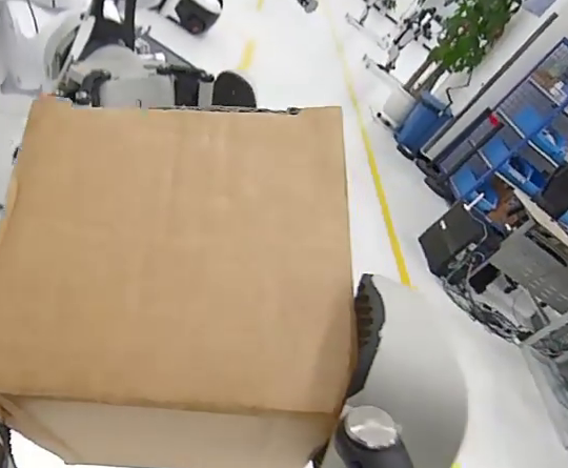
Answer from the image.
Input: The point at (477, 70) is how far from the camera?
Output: 515cm.
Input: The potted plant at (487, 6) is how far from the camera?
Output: 498cm.
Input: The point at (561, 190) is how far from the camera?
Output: 436cm.
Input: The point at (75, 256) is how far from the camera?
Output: 11cm.
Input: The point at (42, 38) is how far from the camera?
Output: 44cm.
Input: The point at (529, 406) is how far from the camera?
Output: 328cm.
